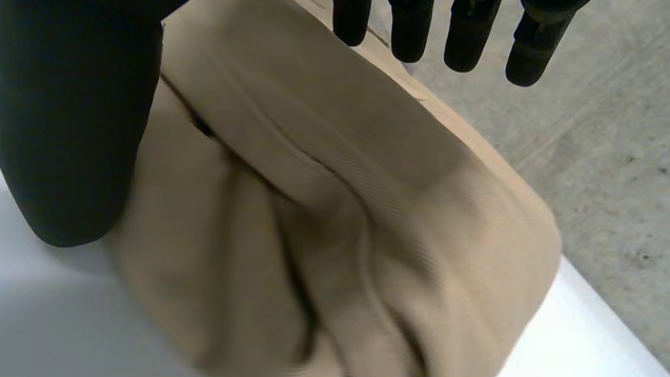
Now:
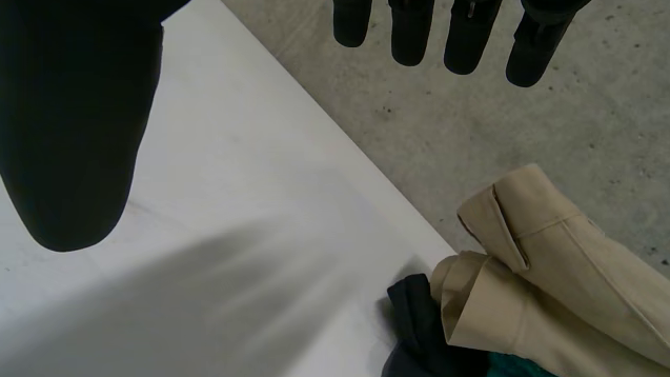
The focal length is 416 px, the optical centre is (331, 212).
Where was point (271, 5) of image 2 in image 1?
[501, 131]
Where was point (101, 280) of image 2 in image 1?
out of view
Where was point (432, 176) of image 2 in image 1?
out of view
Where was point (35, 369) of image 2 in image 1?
out of view
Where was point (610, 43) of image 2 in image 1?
out of view
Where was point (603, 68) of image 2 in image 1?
out of view
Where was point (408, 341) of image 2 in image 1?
out of view
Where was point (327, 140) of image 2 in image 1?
[578, 288]
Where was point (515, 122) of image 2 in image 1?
out of view
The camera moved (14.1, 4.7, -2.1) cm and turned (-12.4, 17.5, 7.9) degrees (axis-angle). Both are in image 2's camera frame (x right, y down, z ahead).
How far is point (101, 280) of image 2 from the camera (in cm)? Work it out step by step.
Same point in image 1: out of view, so can't triangulate
Estimated depth ~ 18.5 cm
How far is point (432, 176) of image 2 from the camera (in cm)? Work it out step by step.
Same point in image 1: out of view, so can't triangulate
Estimated depth ~ 66.5 cm
